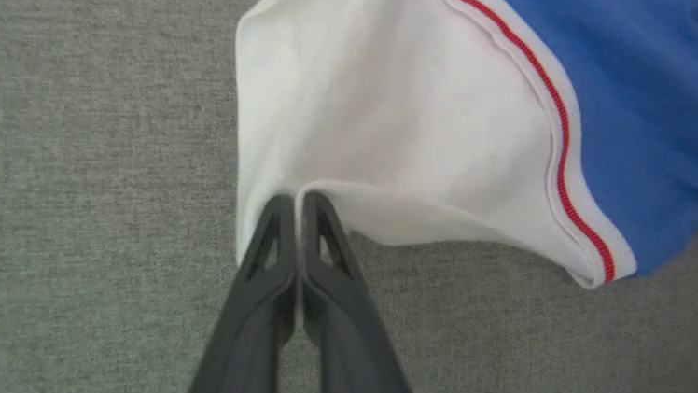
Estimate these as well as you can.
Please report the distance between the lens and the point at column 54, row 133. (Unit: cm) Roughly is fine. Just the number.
12
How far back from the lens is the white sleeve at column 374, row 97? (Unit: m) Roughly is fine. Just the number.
0.13
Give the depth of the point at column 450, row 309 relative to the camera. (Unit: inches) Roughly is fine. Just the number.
6
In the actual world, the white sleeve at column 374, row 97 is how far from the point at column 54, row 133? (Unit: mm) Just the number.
89
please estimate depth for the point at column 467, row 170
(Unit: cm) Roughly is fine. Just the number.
14
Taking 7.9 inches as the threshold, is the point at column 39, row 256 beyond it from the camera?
No
